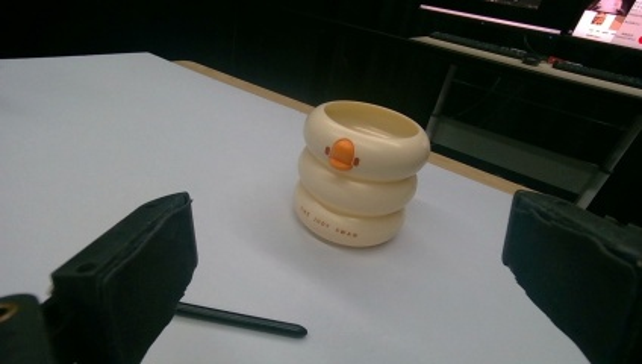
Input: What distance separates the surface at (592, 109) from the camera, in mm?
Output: Approximately 1435 millimetres.
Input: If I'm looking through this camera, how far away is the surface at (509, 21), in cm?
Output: Approximately 137.3 centimetres.
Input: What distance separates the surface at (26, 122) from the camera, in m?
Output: Approximately 0.356 metres.
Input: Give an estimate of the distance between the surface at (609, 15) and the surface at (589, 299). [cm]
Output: Approximately 167.3 centimetres.
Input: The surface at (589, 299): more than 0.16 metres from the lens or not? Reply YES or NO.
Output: NO.
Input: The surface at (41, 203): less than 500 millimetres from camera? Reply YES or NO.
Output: YES.
